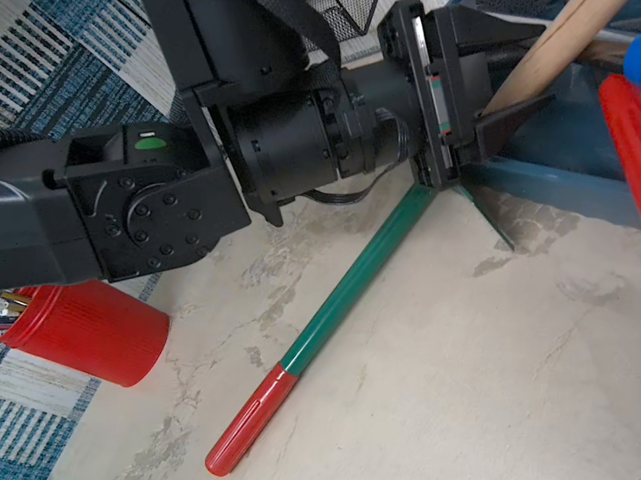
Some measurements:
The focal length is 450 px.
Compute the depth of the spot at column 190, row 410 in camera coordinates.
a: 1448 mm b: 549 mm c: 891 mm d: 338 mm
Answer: b: 549 mm
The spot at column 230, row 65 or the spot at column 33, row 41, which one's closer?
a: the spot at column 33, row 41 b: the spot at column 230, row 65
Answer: b: the spot at column 230, row 65
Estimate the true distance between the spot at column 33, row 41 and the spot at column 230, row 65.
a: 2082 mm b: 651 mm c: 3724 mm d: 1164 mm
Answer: b: 651 mm
